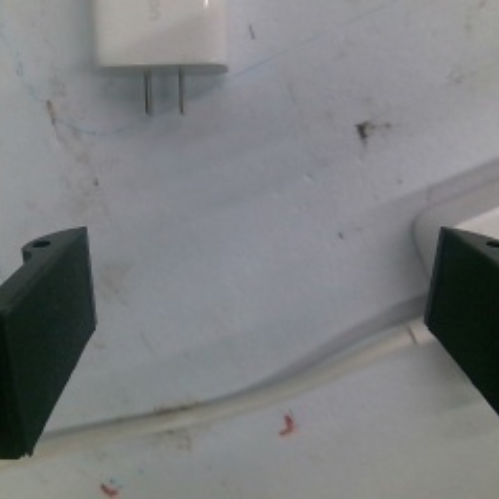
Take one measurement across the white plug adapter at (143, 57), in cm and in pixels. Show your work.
Actual span ≈ 4.4 cm
Endpoints: (96, 57), (225, 57)
Span in the image = 225 - 96 = 129 px
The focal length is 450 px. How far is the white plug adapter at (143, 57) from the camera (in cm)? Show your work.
Distance from the camera = focal length * actual span / span in the image = 450 * 4.4 / 129 = 15.3 cm
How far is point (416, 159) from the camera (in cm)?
18.0
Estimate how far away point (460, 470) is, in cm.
21.1
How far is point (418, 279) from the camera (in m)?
0.19
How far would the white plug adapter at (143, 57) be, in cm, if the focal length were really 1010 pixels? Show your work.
Distance from the camera = focal length * actual span / span in the image = 1010 * 4.4 / 129 = 34.4 cm
